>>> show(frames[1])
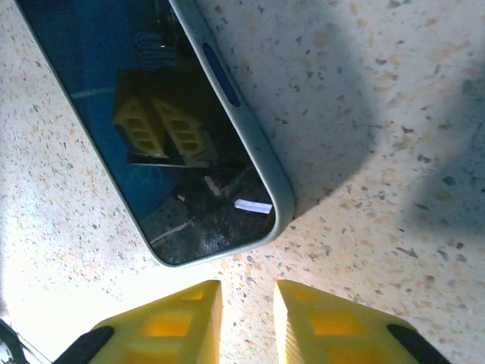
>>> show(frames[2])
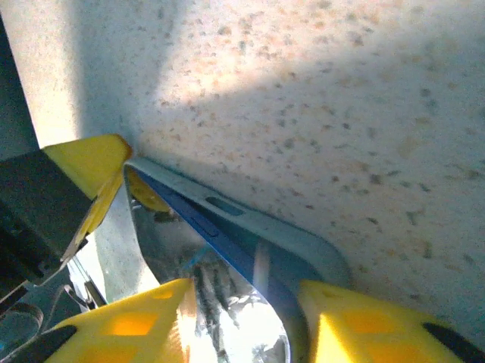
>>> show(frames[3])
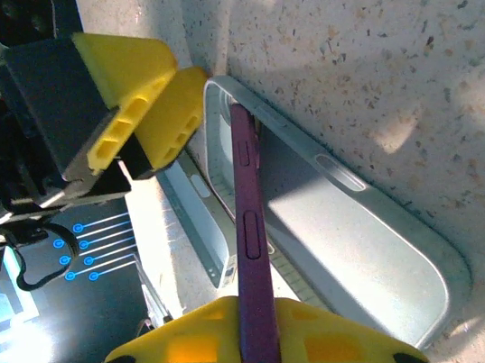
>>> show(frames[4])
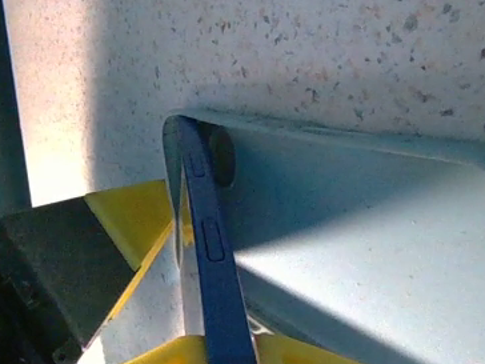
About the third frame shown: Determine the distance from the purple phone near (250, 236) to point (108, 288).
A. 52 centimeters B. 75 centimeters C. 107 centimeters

B

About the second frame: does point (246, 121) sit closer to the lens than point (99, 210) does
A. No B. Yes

B

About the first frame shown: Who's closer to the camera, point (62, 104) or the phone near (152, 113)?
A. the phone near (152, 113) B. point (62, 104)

A

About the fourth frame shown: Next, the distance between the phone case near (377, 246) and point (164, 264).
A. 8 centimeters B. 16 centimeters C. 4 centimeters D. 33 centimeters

B

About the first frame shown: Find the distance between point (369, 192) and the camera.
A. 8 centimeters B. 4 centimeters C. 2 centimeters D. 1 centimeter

A

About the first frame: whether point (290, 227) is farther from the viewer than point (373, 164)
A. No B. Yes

B

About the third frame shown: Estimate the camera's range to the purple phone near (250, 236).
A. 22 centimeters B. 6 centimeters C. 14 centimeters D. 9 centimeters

D

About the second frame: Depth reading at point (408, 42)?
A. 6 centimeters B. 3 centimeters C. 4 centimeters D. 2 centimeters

A

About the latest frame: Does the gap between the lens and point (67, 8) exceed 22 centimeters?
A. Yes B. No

A

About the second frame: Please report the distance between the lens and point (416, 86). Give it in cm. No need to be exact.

6 centimeters

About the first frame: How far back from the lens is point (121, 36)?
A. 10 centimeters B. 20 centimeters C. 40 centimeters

A

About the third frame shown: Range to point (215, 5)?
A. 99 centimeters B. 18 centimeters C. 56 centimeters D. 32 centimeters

B

